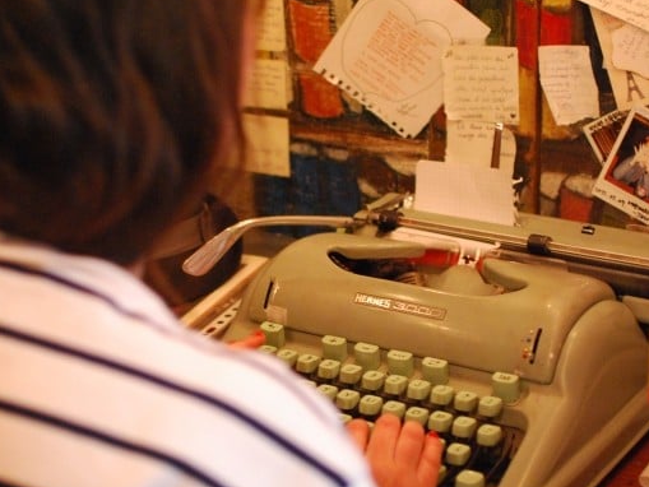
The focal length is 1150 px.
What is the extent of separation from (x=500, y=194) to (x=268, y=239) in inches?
19.2

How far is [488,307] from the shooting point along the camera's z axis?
1.27m

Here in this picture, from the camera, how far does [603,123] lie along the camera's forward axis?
152 centimetres

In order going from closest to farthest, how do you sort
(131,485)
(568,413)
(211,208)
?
(131,485) < (568,413) < (211,208)

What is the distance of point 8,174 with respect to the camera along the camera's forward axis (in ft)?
2.21

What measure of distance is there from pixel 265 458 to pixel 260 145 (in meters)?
1.25

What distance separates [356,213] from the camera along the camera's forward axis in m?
1.68

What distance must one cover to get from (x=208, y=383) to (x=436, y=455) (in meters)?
0.52

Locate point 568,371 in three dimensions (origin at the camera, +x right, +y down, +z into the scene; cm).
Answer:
(25, 13, 120)

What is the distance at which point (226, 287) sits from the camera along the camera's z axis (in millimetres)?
1619

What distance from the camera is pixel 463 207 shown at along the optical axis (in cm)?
155

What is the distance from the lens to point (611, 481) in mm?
1225

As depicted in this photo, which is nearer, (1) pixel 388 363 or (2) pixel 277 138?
(1) pixel 388 363

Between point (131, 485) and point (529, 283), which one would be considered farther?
point (529, 283)

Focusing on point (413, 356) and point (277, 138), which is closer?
point (413, 356)

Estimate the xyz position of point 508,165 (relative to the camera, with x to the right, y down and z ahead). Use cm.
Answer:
(26, -11, 162)

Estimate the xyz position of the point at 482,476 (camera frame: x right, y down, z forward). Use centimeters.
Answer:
(15, 22, 111)

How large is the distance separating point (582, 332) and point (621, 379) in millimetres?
86

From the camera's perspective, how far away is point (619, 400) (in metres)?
1.27

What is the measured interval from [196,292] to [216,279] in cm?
4

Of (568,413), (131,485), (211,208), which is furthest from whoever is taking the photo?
(211,208)

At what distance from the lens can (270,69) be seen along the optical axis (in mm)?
1784

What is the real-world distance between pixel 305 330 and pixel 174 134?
0.70 metres
